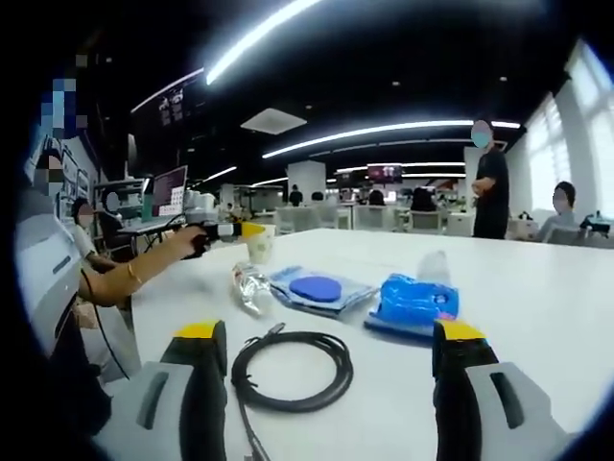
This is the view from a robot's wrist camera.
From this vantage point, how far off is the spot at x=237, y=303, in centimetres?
34.6cm.
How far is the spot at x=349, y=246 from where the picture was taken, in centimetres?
82.0cm.
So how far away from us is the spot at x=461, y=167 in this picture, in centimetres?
443.1cm.
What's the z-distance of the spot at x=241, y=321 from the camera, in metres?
0.285m.
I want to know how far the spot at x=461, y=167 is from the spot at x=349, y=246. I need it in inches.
214.7in.
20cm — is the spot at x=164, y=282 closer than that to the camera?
Nope.
